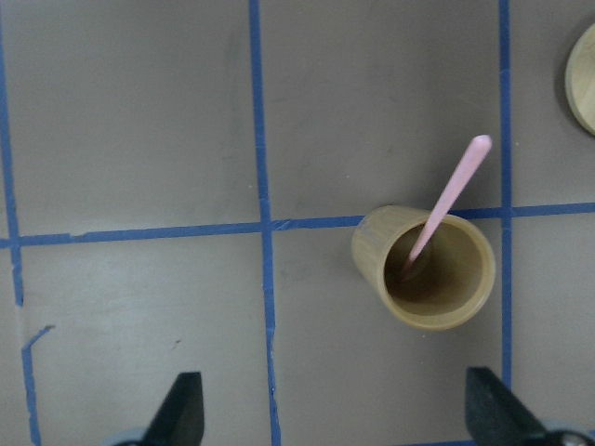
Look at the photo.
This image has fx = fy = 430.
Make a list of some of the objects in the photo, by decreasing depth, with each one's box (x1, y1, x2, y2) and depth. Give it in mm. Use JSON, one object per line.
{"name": "beige cup", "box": [351, 205, 496, 331], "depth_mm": 357}
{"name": "pink stick", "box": [400, 135, 492, 280], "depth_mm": 211}

